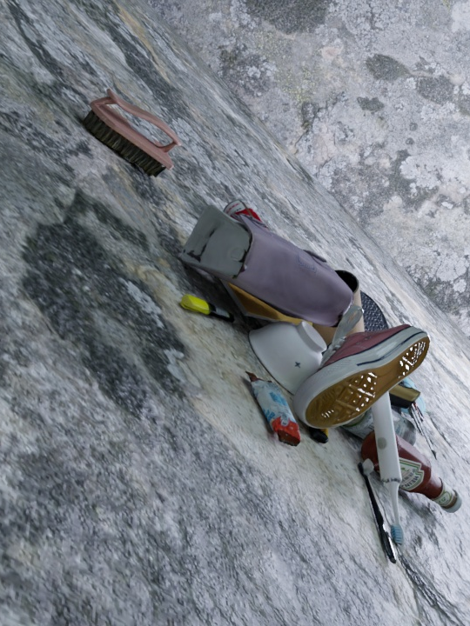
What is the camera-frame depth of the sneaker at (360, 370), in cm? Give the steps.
Edges: (300, 420), (413, 326)
Physical span across the view: about 18.9 cm
Apparent span = sqrt((413 - 300)^2 + (420 - 326)^2) = 147 px
Focal length: about 800 px
Depth = focal length * physical span / apparent span = 800 * 18.9 / 147 = 102.9 cm
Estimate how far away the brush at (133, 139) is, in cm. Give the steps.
Edges: (89, 103), (172, 163)
Physical span across the view: about 14.8 cm
Apparent span = sqrt((172 - 89)^2 + (163 - 103)^2) = 102 px
Depth = focal length * physical span / apparent span = 800 * 14.8 / 102 = 116.1 cm
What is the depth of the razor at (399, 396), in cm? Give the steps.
Edges: (322, 365), (428, 341)
Physical span across the view: about 15.6 cm
Apparent span = sqrt((428 - 322)^2 + (365 - 341)^2) = 109 px
Depth = focal length * physical span / apparent span = 800 * 15.6 / 109 = 114.5 cm
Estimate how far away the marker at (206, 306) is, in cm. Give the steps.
Edges: (180, 299), (234, 317)
Physical span across the view: about 6.9 cm
Apparent span = sqrt((234 - 180)^2 + (317 - 299)^2) = 57 px
Depth = focal length * physical span / apparent span = 800 * 6.9 / 57 = 96.8 cm
